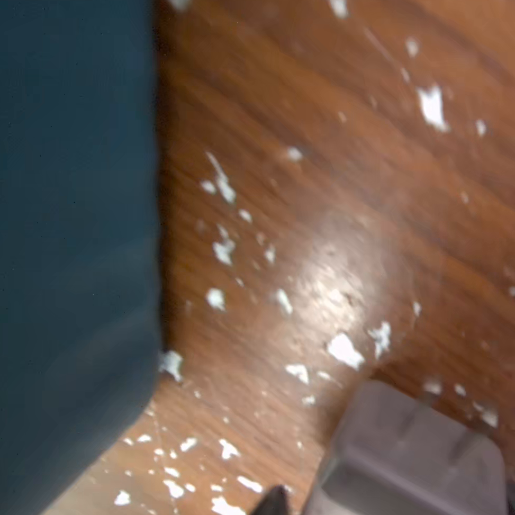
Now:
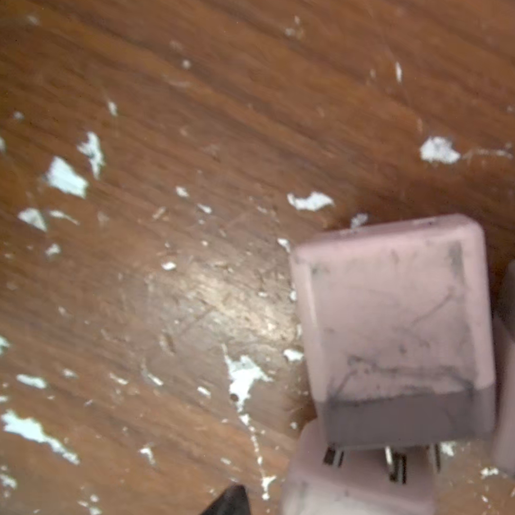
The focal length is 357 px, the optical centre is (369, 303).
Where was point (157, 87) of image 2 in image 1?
[473, 300]
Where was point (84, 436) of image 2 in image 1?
out of view
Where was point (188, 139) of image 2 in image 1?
[486, 348]
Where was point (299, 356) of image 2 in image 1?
out of view
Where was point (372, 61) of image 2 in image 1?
out of view
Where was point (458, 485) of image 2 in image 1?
out of view
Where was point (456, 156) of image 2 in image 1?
out of view
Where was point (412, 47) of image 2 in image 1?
out of view
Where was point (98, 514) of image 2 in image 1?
out of view
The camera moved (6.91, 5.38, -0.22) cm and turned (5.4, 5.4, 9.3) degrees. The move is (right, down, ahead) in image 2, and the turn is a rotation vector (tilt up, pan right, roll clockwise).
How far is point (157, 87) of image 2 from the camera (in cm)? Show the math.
In image 1: (473, 300)
Lens distortion: small, but non-square pixels can throw off triangulation
Estimated depth ≈ 8.8 cm
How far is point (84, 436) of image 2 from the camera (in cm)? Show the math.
In image 1: out of view, so can't triangulate
Estimated depth ≈ 12.3 cm
